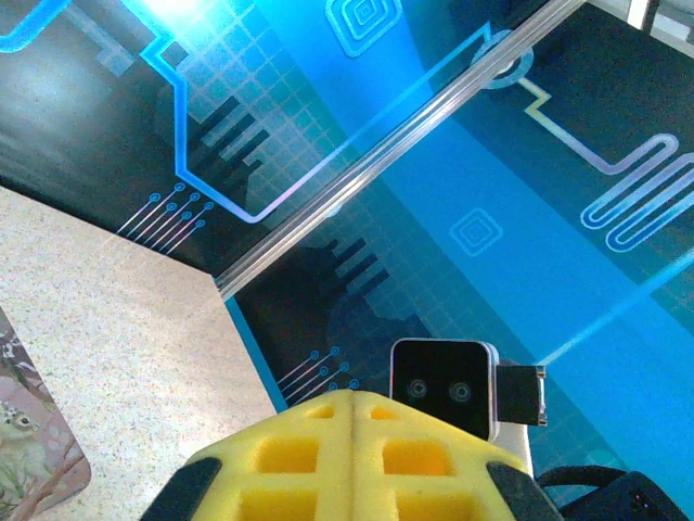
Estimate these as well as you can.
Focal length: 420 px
Camera-to-spot at <502, 68> range?
roughly 856 mm
I need the actual distance from the spot at <217, 347> to the spot at <502, 68>, not the on-screen one.
roughly 776 mm
Of the two, the spot at <464, 315> and the spot at <461, 417>, which one is farther back?
the spot at <464, 315>
Tell me the distance from the camera to the spot at <217, 347>.
roughly 722 mm
The spot at <329, 144> closer than 500 mm to the lens?
no
In this photo, does the spot at <438, 296> lie less than 350 mm from the point the shot was taken from?
no
Calculate the distance from the spot at <461, 417> to the spot at <35, 179>.
roughly 649 mm
